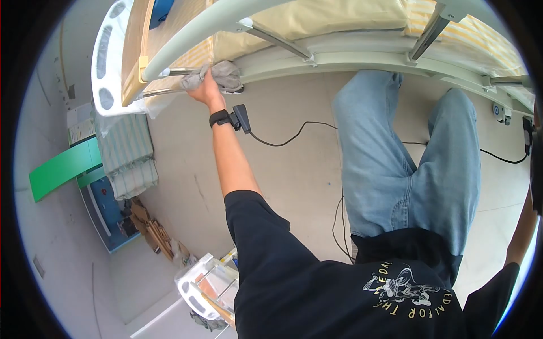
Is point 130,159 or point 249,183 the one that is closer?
point 249,183

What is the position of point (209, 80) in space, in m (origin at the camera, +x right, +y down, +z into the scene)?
(-0.168, -0.219, 0.350)

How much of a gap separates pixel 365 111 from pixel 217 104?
0.329 metres

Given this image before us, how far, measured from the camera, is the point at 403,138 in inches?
23.48

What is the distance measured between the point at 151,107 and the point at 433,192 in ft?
3.981

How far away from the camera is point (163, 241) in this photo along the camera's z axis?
12.717 ft

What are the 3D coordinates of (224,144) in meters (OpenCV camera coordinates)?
(-0.107, -0.054, 0.323)

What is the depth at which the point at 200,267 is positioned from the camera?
1.271 meters

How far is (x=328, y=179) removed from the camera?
94.3cm

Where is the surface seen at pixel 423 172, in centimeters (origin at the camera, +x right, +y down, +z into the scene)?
(31.3, 0.0, 28.3)

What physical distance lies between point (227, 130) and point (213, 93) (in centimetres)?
10.8

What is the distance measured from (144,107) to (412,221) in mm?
1317

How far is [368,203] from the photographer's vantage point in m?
0.352

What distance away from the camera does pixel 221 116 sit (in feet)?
1.116

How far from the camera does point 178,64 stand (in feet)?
1.521

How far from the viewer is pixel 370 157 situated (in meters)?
0.340

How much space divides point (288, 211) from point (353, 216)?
828 mm

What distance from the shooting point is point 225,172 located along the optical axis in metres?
0.302

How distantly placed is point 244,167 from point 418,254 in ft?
1.408
